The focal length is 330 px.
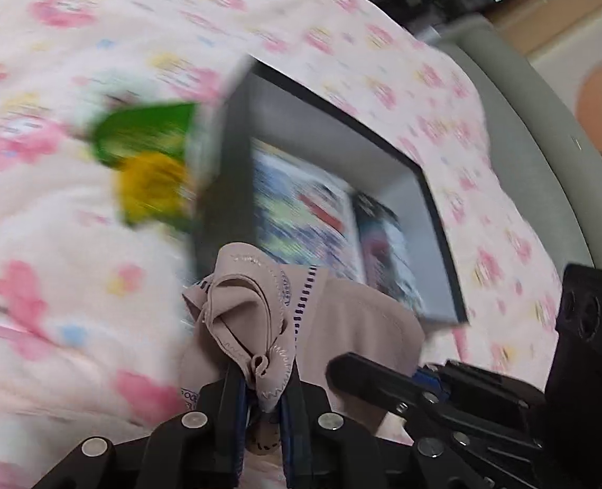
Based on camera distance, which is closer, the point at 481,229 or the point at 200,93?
the point at 200,93

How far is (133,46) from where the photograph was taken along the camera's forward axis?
29.6cm

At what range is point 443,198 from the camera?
65.2cm

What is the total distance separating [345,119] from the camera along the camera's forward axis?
351mm

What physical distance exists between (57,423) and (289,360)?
15.9cm

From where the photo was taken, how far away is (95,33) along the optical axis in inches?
10.44

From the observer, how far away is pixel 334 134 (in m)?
0.368

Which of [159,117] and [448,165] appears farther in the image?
[448,165]

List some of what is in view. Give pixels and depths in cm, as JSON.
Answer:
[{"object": "pink bed", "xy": [39, 311], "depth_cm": 15.6}]

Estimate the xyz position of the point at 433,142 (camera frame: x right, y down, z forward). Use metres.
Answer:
(0.341, -0.263, 0.755)

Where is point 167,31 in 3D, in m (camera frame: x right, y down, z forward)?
(-0.161, -0.286, 0.334)

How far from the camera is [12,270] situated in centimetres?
15.3

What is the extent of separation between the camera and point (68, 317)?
0.549ft

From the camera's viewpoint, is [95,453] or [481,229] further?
[481,229]

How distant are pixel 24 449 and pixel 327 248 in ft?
1.006

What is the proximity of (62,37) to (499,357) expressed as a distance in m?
0.782

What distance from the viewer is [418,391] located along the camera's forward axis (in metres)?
0.114

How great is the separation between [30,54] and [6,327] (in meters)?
0.288
